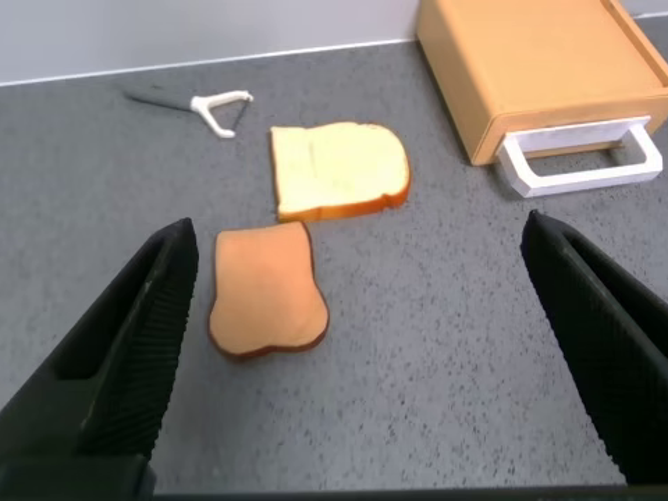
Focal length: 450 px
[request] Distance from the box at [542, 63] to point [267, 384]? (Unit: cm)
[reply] ~39.6 centimetres
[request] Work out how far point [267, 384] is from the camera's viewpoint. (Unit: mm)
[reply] ~356 millimetres
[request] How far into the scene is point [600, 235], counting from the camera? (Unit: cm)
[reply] ~43.5 centimetres
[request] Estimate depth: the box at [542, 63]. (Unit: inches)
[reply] ~17.3 inches
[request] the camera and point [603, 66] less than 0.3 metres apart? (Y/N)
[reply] N
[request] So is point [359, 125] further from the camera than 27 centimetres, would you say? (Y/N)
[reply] Y
